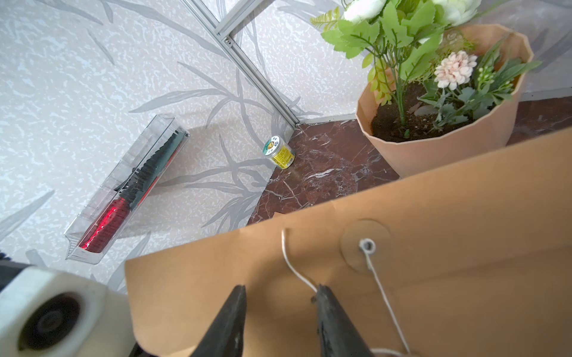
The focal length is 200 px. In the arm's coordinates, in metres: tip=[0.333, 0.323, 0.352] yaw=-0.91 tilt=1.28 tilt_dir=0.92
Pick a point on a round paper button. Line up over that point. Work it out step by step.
Round paper button: at (367, 245)
Spot straight below the gripper: (291, 297)
Error right in the picture ~ 0.041 m
Error up in the picture ~ 0.015 m
Picture right, in the arm's axes = (cos(yaw), sin(yaw)) = (cos(-0.91), sin(-0.91)) = (0.614, -0.790)
Picture up, in the arm's axes = (-sin(yaw), cos(yaw)) = (0.790, 0.614)
Move = error right * picture right + error up * picture up = 0.041 * (0.614, -0.790) + 0.015 * (0.790, 0.614) = (0.037, -0.023) m
New position = tip + move = (0.333, 0.323) + (0.037, -0.023) = (0.370, 0.300) m
Distance to move = sqrt(0.037**2 + (-0.023)**2) = 0.044 m
Lined up to begin with (within 0.02 m)? 0.044 >= 0.02, so no
